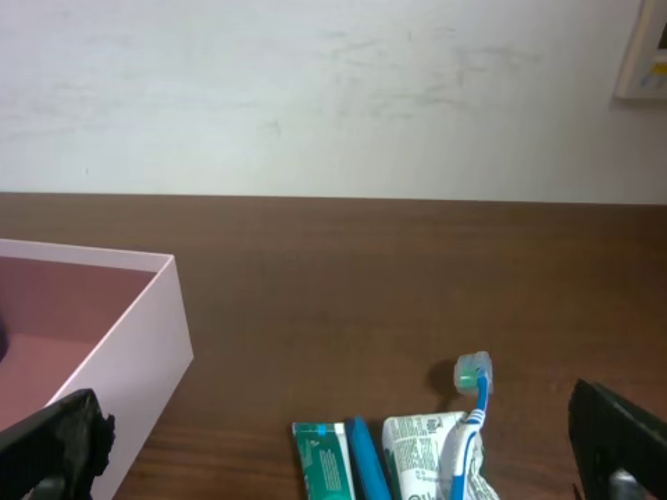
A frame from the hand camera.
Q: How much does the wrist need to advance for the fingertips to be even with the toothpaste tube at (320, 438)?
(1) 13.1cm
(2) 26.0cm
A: 1
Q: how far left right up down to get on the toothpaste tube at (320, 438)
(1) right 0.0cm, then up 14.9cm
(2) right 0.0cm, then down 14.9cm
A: 2
